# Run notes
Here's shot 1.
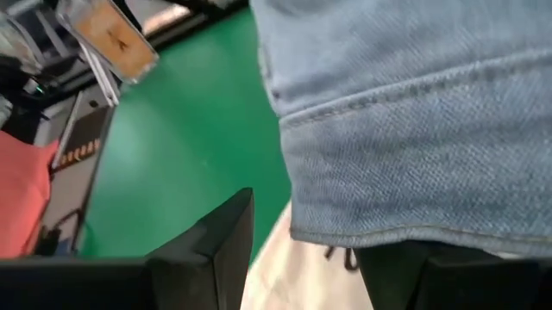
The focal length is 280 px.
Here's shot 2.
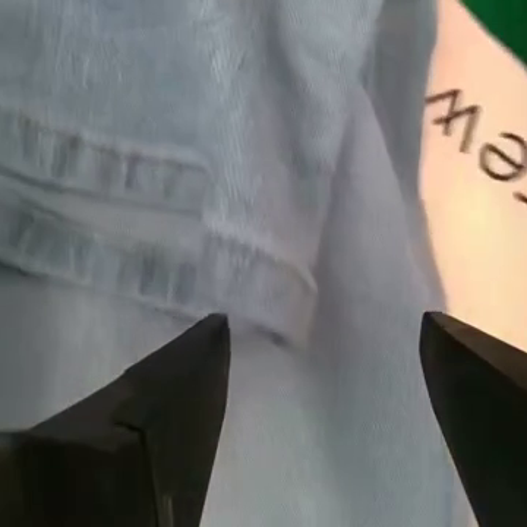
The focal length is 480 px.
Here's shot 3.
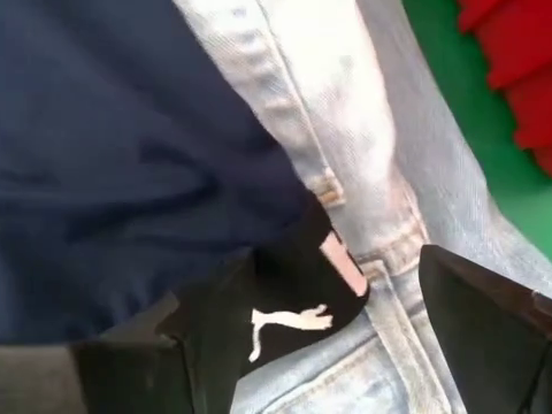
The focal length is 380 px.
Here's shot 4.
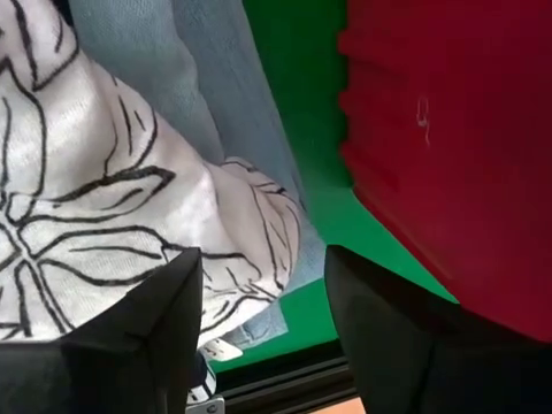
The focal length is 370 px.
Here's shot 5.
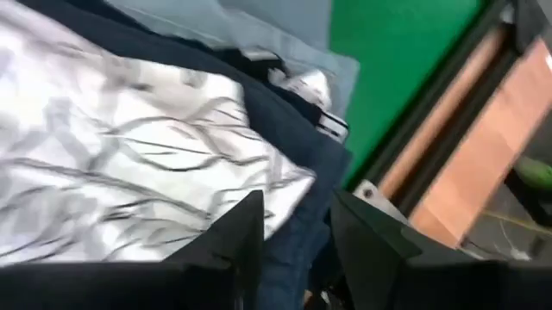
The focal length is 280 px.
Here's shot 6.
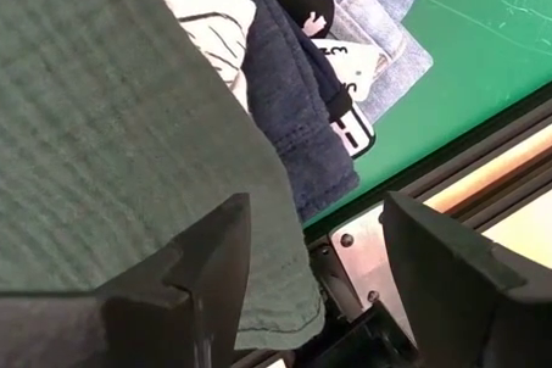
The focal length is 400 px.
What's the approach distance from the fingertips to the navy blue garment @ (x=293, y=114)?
6.5 cm

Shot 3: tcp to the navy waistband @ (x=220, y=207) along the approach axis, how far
2.1 cm

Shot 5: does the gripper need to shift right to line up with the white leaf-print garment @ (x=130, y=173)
No

